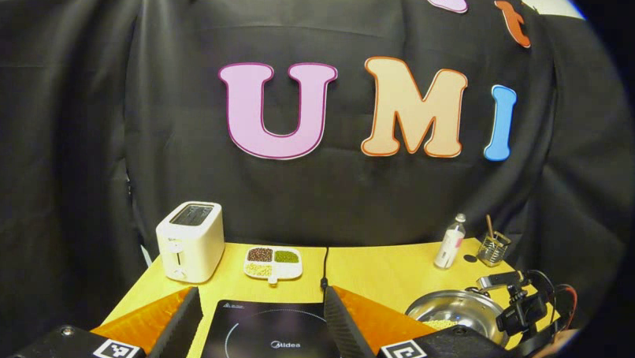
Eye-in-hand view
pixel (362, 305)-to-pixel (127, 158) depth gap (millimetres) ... 470
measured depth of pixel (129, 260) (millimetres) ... 632
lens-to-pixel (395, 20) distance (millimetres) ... 550
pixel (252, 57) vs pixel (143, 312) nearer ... pixel (143, 312)
